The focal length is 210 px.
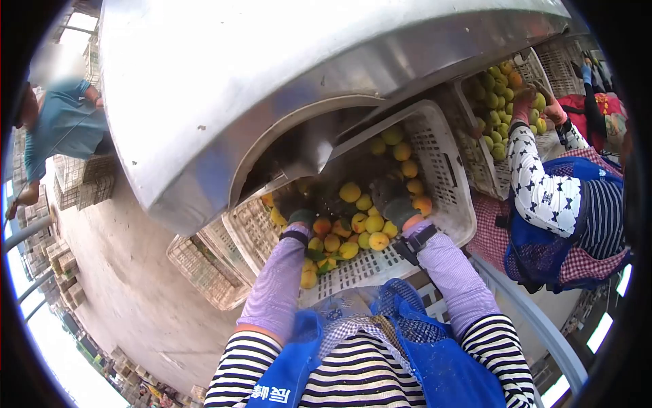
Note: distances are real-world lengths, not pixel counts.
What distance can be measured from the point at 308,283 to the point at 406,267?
11.17 inches

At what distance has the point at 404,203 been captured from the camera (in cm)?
40.9

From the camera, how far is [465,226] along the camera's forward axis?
44.4 centimetres

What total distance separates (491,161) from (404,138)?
0.902 feet

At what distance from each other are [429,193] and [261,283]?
55.1 cm

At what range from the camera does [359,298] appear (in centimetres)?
37.4

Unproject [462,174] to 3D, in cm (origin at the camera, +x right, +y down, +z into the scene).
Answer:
(32.1, -6.4, 38.9)

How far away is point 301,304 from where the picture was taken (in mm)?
527

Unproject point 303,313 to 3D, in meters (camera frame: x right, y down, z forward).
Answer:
(-0.032, 0.201, 0.337)

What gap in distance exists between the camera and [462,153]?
50.0cm

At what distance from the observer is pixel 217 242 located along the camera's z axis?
3.191 ft

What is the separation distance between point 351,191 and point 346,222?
0.338ft

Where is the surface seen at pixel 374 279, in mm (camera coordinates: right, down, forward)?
(131, 191, 478)

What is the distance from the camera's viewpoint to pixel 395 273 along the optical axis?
1.510 feet

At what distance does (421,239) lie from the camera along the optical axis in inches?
14.36

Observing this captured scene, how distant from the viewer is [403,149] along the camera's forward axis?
593 mm
